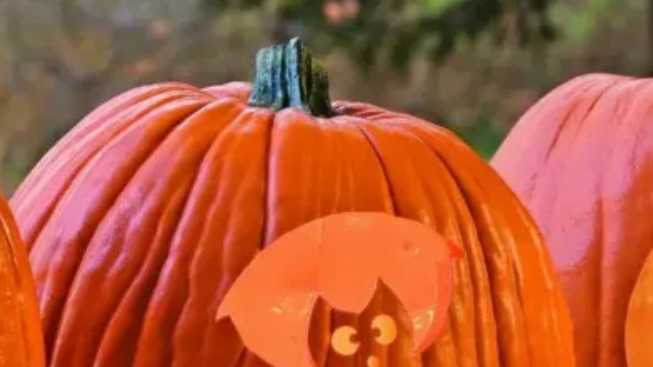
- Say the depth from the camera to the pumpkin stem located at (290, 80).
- 44.7 inches.
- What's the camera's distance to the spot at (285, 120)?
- 43.4 inches.
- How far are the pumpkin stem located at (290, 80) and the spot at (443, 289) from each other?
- 6.2 inches.
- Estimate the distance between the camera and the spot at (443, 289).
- 42.4 inches.
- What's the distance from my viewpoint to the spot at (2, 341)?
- 38.6 inches.
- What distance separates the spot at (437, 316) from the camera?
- 42.2 inches.
